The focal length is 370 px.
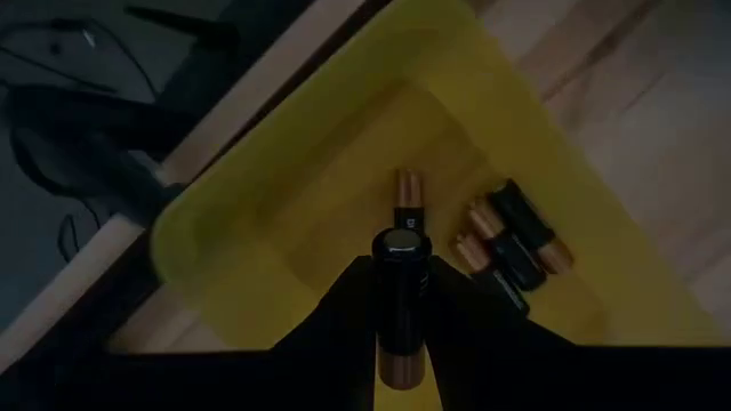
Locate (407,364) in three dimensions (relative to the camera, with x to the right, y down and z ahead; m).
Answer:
(0.010, 0.039, 0.092)

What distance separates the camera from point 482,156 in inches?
7.00

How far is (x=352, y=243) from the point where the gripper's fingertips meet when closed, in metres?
0.079

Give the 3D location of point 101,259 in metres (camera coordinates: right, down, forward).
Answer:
(-0.135, 0.026, 0.185)

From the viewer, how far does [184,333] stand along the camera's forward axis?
19.9 cm

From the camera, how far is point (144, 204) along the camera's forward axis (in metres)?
0.170

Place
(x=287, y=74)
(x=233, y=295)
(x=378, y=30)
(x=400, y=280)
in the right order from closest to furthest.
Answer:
(x=400, y=280) < (x=378, y=30) < (x=287, y=74) < (x=233, y=295)

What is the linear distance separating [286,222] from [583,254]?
148mm

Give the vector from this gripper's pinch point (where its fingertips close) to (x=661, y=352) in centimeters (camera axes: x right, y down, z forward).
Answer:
(1.8, -0.5, -7.4)

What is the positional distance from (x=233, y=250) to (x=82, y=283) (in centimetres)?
8.0

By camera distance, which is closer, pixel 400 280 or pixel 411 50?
pixel 400 280

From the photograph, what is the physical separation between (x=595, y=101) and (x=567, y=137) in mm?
21

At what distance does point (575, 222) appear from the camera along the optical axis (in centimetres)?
18.0

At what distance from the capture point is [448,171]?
18.0cm

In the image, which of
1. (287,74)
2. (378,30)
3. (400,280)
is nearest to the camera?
(400,280)

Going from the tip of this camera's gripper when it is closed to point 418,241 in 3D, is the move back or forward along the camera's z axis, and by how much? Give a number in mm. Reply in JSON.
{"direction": "back", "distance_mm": 21}

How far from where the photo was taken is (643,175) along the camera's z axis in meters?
0.175

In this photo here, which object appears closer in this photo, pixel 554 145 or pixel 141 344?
pixel 554 145

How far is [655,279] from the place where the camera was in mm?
181

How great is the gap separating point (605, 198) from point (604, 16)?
0.274ft

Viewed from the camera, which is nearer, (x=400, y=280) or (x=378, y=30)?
(x=400, y=280)

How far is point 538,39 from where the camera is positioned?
17.0cm

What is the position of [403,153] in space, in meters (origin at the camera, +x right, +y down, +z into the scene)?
(0.017, -0.027, 0.180)

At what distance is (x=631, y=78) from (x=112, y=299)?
279mm

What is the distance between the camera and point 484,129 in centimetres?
17.6

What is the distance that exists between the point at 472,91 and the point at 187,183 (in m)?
0.145

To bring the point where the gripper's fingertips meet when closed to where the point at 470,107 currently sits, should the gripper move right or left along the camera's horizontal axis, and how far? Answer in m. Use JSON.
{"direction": "right", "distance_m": 0.038}
